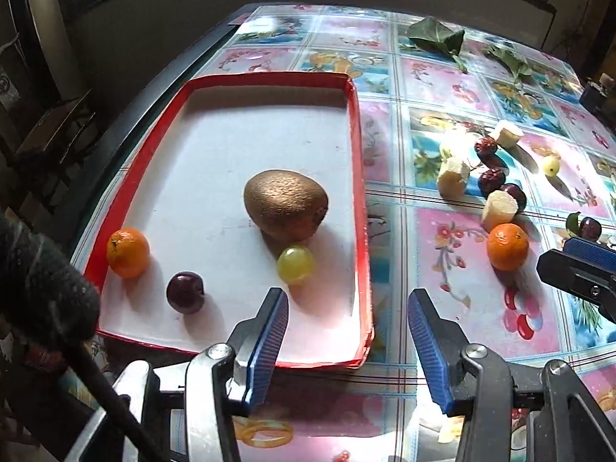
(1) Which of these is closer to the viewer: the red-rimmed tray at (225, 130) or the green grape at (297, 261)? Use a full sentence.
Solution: Between the red-rimmed tray at (225, 130) and the green grape at (297, 261), the one more in the foreground is the green grape.
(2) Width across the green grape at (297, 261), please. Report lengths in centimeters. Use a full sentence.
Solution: The physical width of the green grape at (297, 261) comes out to 2.5 cm.
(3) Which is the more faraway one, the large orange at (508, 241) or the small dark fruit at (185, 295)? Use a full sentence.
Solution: Of the large orange at (508, 241) and the small dark fruit at (185, 295), the one sitting further away is the large orange.
